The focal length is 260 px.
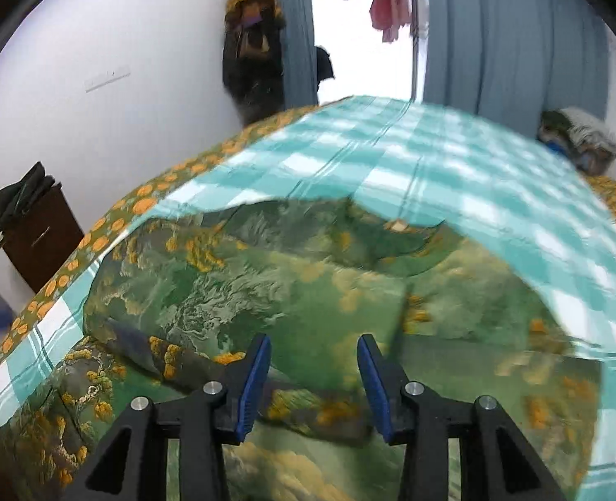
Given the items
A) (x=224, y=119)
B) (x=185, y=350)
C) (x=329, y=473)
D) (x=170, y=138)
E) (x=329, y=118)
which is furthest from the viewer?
(x=224, y=119)

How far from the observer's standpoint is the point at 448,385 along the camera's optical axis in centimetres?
14.1

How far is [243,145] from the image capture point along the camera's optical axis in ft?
1.977

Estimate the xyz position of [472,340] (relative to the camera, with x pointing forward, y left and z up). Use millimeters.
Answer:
(163, -132, -70)

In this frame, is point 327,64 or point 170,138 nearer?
point 170,138

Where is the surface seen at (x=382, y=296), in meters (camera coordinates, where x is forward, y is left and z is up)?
(0.195, -0.059, -0.036)

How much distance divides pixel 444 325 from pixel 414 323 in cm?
2.6

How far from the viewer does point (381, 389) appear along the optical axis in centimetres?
7.2

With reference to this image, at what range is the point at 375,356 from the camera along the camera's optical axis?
3.53 inches

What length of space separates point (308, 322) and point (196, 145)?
2105 mm

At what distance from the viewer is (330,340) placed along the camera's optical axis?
0.168m

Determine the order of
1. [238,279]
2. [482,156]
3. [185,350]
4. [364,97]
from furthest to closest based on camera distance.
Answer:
1. [364,97]
2. [482,156]
3. [238,279]
4. [185,350]

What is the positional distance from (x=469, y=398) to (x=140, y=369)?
26.6 centimetres

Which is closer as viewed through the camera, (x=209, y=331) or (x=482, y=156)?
(x=209, y=331)

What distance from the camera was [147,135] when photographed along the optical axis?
4.614ft

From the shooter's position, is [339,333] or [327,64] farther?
[327,64]

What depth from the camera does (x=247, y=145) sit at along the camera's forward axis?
596 millimetres

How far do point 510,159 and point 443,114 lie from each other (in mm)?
478

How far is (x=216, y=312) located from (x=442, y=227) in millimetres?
260

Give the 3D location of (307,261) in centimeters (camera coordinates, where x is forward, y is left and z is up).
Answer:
(23.1, 0.1, -1.0)

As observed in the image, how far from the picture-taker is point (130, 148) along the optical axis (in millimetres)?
1327

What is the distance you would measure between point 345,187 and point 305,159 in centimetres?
14.4

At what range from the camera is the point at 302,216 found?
0.296 meters
